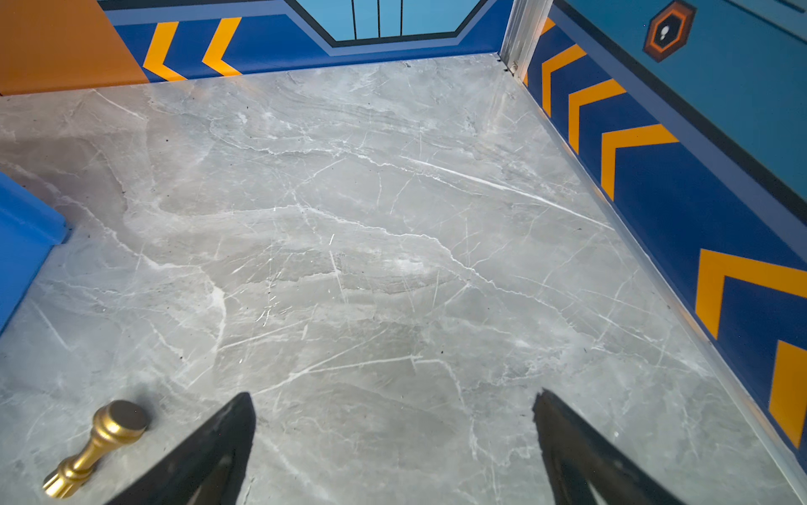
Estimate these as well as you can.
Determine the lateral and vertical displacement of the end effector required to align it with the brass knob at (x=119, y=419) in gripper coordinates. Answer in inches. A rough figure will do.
7in left, 3in down.

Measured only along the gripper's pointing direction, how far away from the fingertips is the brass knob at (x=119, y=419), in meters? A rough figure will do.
Approximately 0.05m.

